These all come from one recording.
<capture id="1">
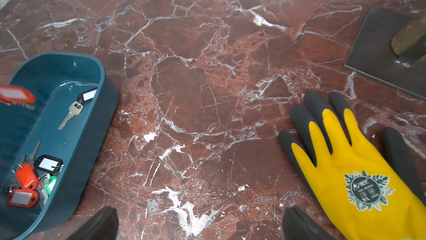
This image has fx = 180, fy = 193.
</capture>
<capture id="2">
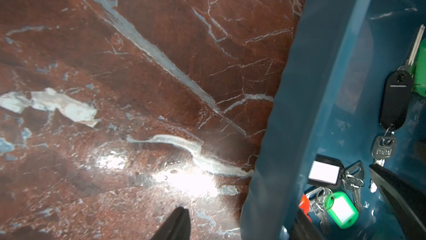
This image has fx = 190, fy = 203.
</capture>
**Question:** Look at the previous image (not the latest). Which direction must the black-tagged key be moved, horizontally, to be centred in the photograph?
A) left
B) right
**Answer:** B

